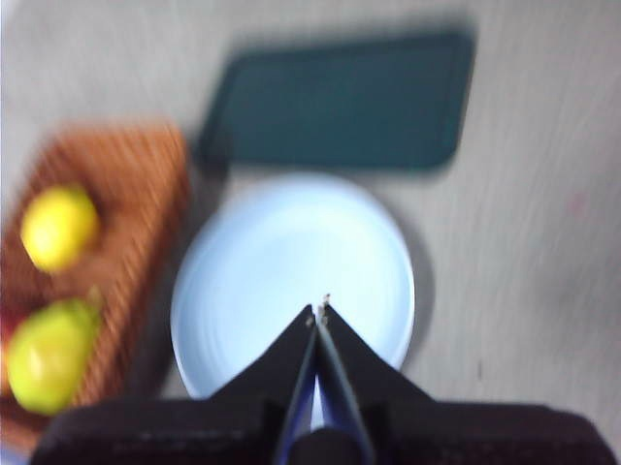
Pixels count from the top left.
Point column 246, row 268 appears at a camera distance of 39 centimeters.
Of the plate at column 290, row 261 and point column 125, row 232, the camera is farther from point column 125, row 232.
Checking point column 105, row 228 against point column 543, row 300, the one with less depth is point column 543, row 300.
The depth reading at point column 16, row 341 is 36 centimeters.
